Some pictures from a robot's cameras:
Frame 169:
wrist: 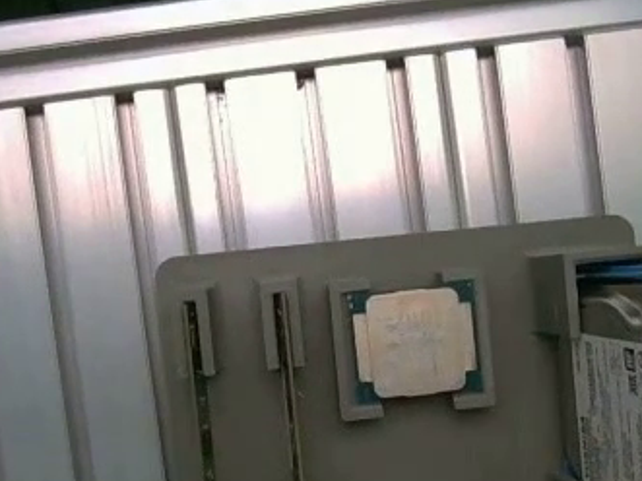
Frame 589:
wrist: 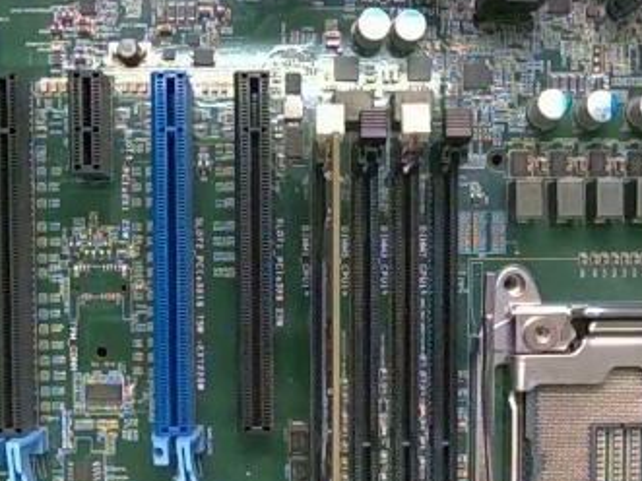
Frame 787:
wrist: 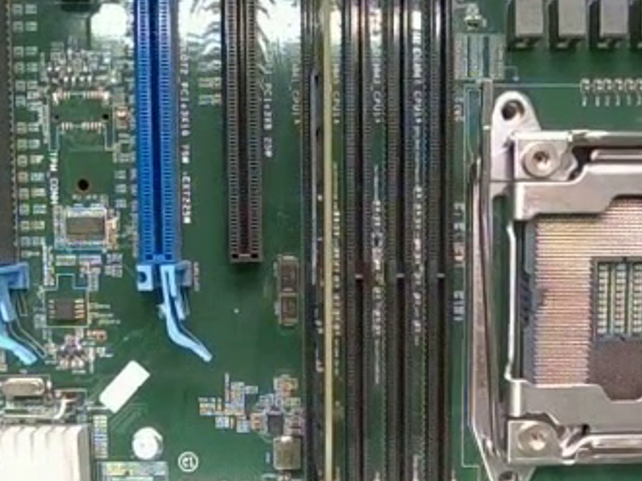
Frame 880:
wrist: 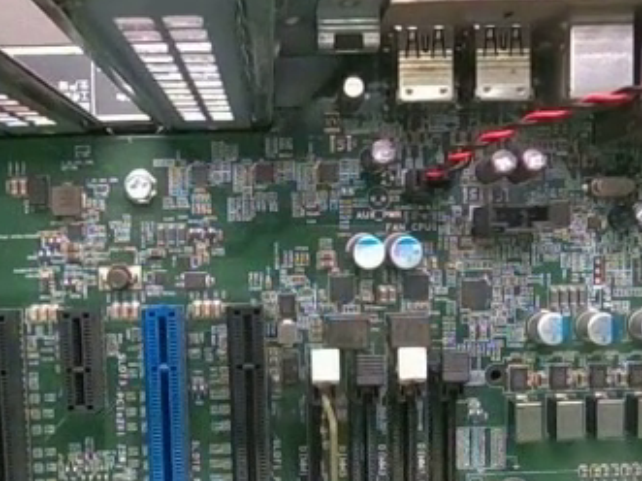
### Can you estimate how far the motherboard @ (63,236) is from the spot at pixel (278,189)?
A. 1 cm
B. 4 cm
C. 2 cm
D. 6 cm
D

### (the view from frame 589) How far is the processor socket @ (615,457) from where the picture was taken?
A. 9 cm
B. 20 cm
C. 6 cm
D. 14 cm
B

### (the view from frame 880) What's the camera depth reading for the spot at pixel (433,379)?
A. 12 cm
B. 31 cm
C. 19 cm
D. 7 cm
C

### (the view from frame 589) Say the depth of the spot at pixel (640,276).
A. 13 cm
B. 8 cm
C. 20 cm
C

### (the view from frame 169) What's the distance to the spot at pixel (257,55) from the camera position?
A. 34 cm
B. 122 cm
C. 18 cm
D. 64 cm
A

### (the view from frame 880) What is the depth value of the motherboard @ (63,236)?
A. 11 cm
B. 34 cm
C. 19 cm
C

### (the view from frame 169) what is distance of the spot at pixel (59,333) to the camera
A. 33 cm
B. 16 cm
A

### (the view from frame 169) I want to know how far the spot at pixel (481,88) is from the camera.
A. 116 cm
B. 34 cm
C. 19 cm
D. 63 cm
B

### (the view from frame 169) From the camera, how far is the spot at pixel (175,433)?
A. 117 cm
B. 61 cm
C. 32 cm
C

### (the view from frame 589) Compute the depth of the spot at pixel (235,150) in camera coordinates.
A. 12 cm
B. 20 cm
B

